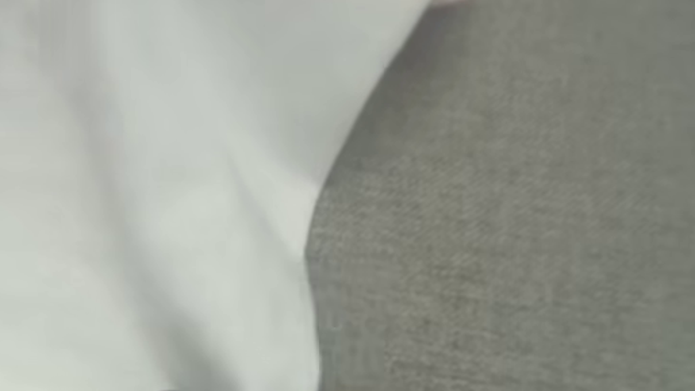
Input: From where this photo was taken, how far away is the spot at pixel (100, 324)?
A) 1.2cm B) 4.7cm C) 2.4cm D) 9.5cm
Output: D
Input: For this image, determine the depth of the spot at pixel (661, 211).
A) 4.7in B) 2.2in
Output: A
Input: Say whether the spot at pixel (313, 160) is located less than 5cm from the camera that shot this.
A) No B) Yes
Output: A
